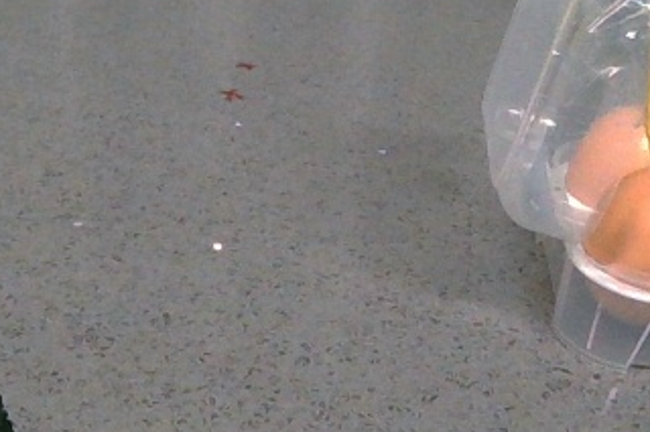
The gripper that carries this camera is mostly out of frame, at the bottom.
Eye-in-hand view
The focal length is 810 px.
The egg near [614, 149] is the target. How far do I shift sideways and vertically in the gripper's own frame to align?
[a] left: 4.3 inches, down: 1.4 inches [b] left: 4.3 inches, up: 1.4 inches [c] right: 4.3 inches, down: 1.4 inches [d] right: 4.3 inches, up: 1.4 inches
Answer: c
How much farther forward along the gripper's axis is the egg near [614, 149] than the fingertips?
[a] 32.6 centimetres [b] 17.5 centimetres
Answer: b
